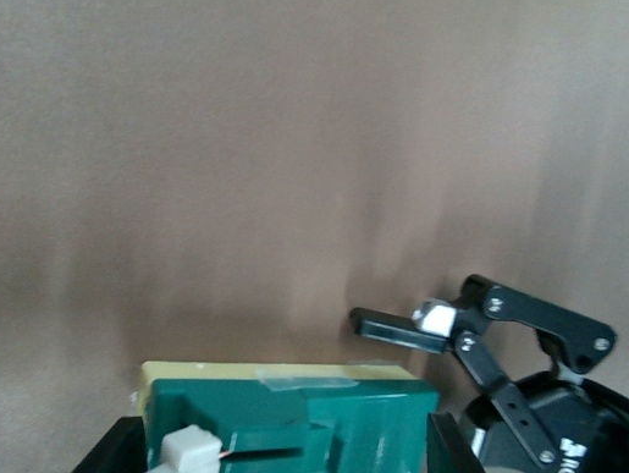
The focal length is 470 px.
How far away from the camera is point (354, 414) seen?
0.18 metres

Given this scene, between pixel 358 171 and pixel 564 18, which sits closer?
pixel 358 171

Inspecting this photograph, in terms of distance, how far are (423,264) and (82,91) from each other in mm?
162

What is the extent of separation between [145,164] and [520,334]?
22.8 cm

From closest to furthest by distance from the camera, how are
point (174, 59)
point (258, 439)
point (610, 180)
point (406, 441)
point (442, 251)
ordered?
point (258, 439) < point (174, 59) < point (406, 441) < point (442, 251) < point (610, 180)

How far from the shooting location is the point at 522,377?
0.28 meters

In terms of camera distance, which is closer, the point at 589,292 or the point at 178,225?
the point at 178,225

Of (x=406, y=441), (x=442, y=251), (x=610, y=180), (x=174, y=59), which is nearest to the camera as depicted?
(x=174, y=59)

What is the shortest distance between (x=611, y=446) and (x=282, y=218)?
5.78 inches

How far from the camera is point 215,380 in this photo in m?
0.16

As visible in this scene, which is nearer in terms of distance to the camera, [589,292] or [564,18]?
[564,18]

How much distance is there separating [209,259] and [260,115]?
58mm

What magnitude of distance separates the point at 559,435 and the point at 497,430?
0.02 meters

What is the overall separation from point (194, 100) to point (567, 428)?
0.18 m

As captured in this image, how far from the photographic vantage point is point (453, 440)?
0.13 m

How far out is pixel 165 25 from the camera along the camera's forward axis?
0.16m

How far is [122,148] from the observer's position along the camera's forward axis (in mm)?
160

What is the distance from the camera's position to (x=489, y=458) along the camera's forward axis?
168 mm

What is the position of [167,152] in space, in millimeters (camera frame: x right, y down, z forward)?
(-51, -30, 167)

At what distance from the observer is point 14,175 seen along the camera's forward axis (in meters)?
0.15

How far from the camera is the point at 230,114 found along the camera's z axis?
6.90 inches

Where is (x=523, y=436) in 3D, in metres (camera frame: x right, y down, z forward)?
(0.075, 0.072, 0.165)

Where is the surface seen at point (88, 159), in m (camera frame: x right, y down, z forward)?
(-0.074, -0.025, 0.156)
